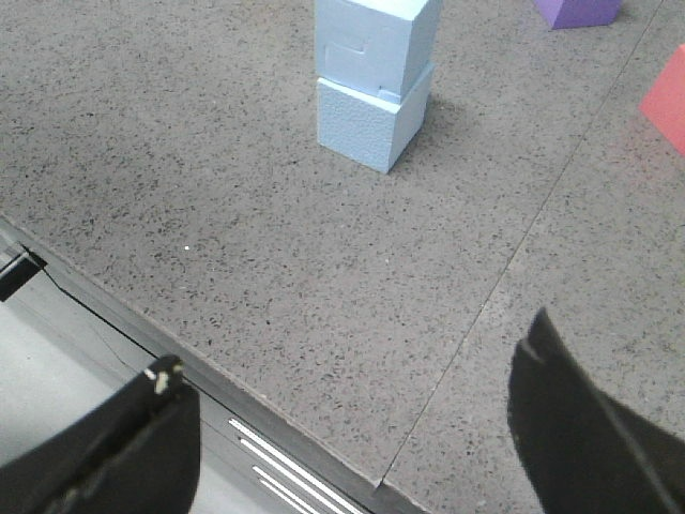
Can you tell how far pixel <63, 433> is from the camera? -> Maybe 8.3cm.
nearer the camera? pixel <504, 443> or pixel <37, 419> -> Pixel <504, 443>, it seems.
Camera-wise, pixel <311, 121> or pixel <322, 82>, which is closer? -> It's pixel <322, 82>.
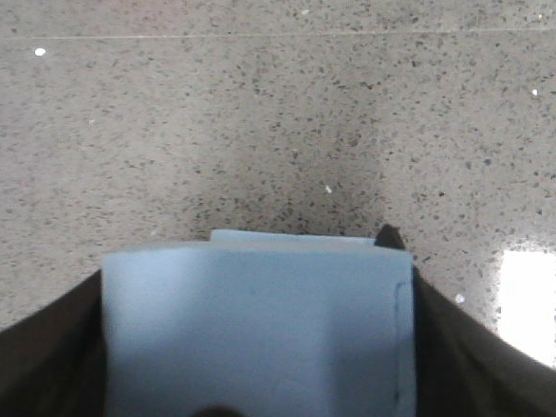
Can you tell how far pixel <311, 259> is from the camera? -> Maybe 8.8cm.
nearer the camera? pixel <214, 88> or pixel <362, 345> -> Pixel <362, 345>, it seems.
Camera-wise, pixel <448, 256> or pixel <372, 310>, which is closer? -> It's pixel <372, 310>.
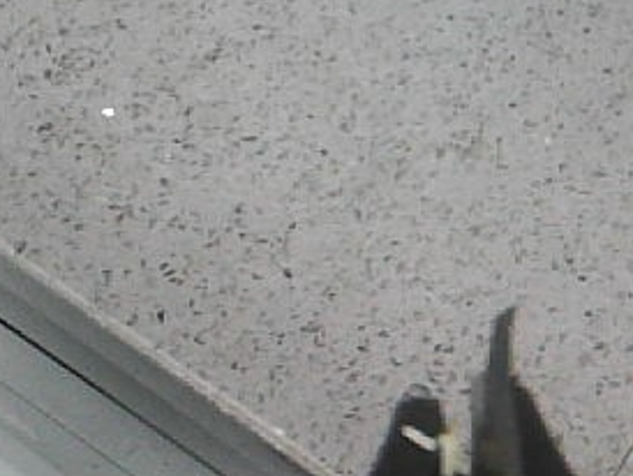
Can you tell how far pixel <232, 396> is from the camera? -> Maybe 30.1cm.
Camera-wise, pixel <331, 100> or pixel <604, 440>, which is closer? -> It's pixel <604, 440>.
